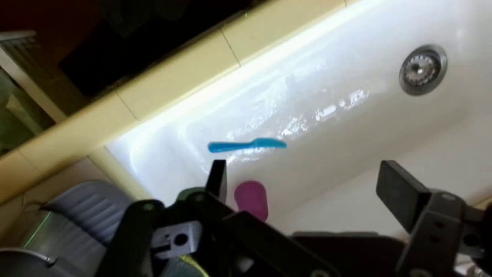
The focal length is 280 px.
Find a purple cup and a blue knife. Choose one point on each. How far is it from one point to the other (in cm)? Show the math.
Purple cup: at (251, 197), depth ≈ 61.4 cm
Blue knife: at (248, 145), depth ≈ 62.1 cm
Offset across the image ≈ 11.4 cm
Depth offset = 62.1 - 61.4 = 0.7 cm
Distance = √(offset across the image² + depth offset²) = √(11.4² + 0.7²) = 11.4 cm
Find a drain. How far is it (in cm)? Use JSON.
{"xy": [423, 70], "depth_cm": 61.6}
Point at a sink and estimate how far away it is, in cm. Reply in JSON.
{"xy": [346, 161], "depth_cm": 67.7}
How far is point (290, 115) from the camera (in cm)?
60.8
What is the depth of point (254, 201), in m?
0.61
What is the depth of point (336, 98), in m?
0.61
